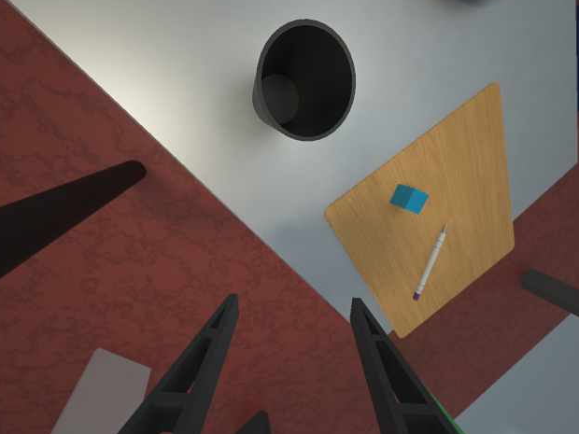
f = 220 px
closer: the spot at (489, 196) or the block at pixel (409, 198): block at pixel (409, 198)
depth reading for the cup at pixel (304, 80) (meters): 0.200
camera range to the pen at pixel (430, 263) (meters): 0.368
camera range to the spot at (471, 242) (meters): 0.394
depth offset the spot at (309, 382) relative to the spot at (249, 264) (meters): 0.554
